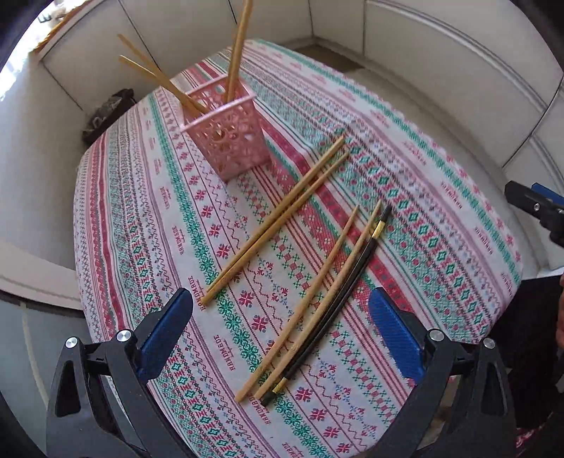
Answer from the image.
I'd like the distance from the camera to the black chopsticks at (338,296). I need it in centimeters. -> 19.1 cm
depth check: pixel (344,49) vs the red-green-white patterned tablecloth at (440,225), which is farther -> Pixel (344,49)
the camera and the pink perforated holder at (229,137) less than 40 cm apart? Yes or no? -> Yes
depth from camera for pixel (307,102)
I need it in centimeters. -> 29.3 cm
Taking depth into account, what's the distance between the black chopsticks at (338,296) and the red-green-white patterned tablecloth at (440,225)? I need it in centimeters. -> 14.0 cm
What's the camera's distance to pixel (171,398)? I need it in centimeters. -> 17.4 cm
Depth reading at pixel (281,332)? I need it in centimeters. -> 19.1 cm
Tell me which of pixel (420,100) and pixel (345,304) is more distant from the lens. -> Pixel (420,100)
